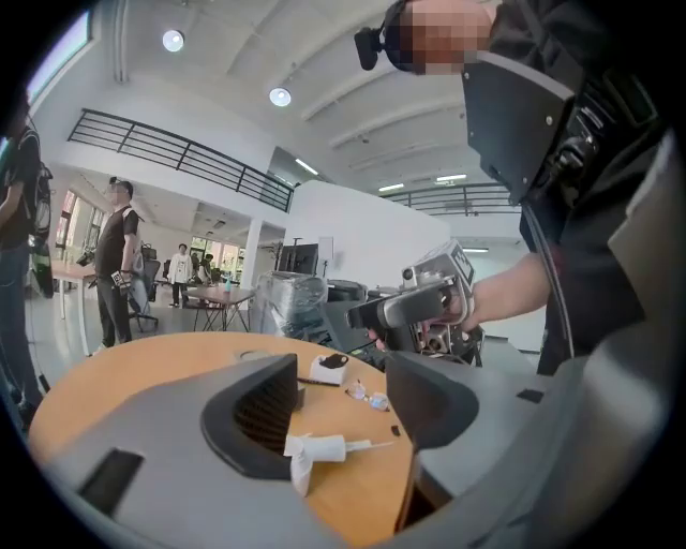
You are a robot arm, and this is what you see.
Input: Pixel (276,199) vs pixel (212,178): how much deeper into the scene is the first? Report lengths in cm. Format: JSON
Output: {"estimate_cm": 173}
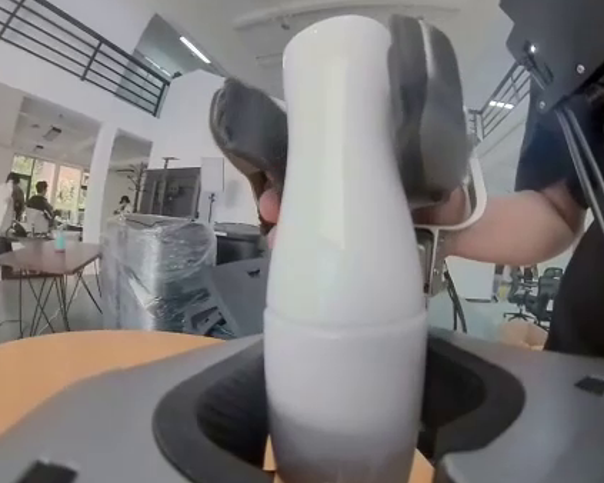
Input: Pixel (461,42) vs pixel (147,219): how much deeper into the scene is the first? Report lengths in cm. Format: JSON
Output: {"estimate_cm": 186}
